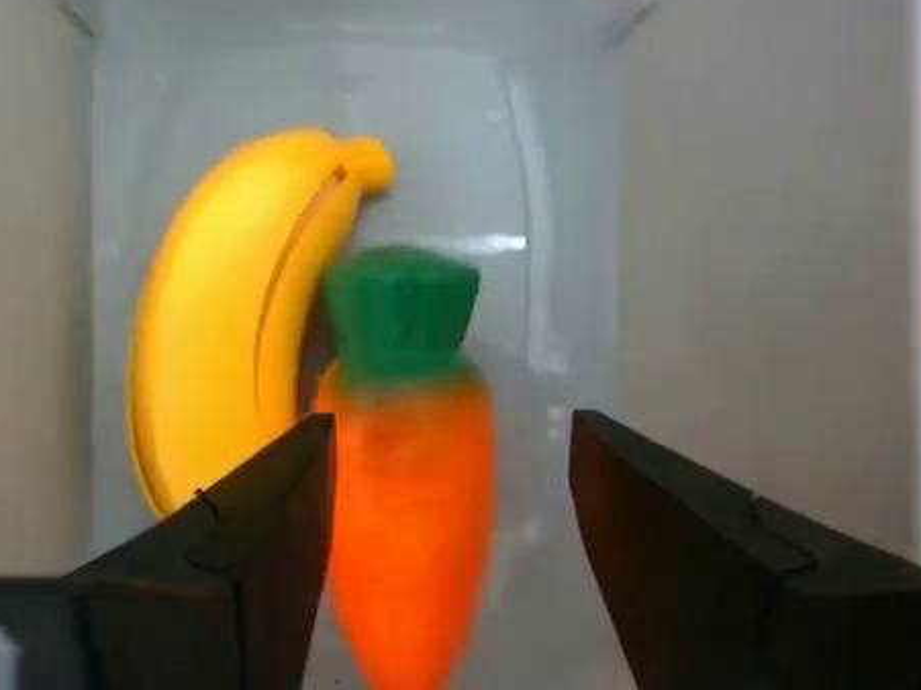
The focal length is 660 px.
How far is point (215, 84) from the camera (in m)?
0.143
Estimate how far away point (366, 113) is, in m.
0.145
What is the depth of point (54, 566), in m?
0.138
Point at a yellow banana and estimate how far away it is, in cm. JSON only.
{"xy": [221, 323], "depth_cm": 12.3}
